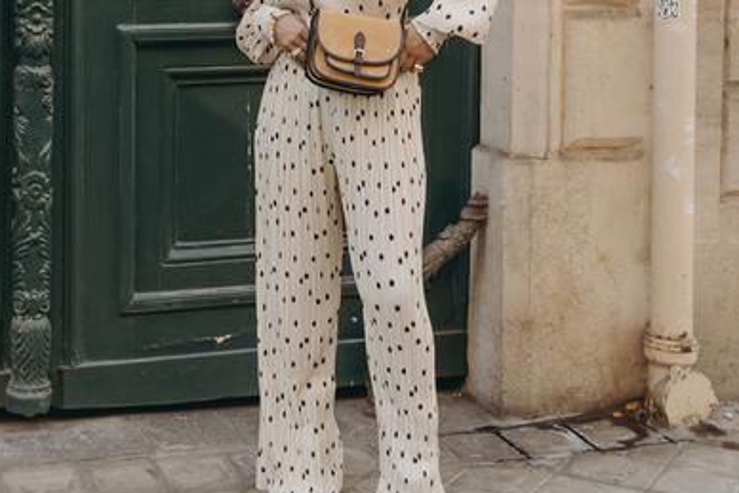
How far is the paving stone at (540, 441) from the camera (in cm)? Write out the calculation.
Endpoints: (501, 430), (590, 450)
True size ~ 27.8 cm
Apparent size = sqrt((590 - 501)**2 + (450 - 430)**2) = 91 px
Focal length ~ 1660 px
Distance = focal length * true size / apparent size = 1660 * 27.8 / 91 = 507.1 cm
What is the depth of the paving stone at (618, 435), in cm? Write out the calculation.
Endpoints: (578, 439), (667, 431)
True size ~ 27.8 cm
Apparent size = sqrt((667 - 578)**2 + (439 - 431)**2) = 89 px
Distance = focal length * true size / apparent size = 1660 * 27.8 / 89 = 518.5 cm
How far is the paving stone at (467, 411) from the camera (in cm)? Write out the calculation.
Endpoints: (439, 420), (504, 420)
True size ~ 20.9 cm
Apparent size = 504 - 439 = 65 px
Distance = focal length * true size / apparent size = 1660 * 20.9 / 65 = 533.8 cm
